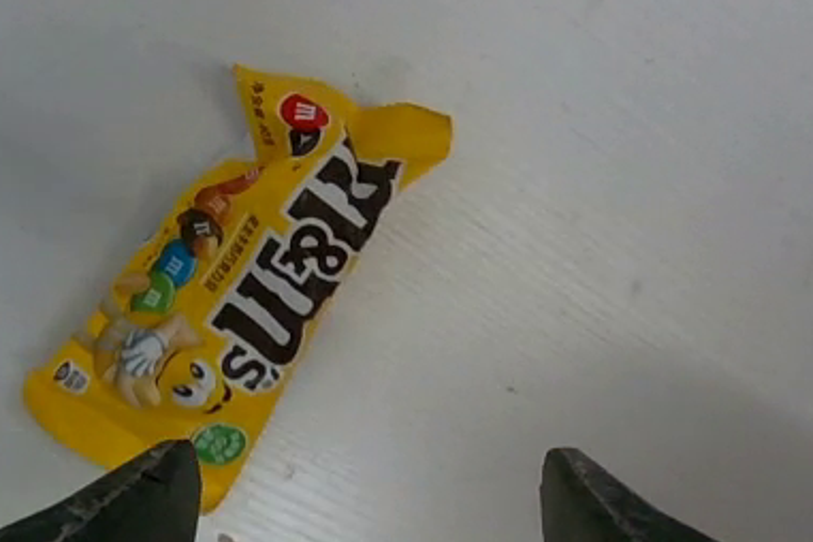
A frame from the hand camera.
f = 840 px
With respect to the gripper tips, the lateral displacement of the yellow packet is 5 centimetres to the left.
Relative to the camera, the yellow packet sits at a depth of 22 centimetres.
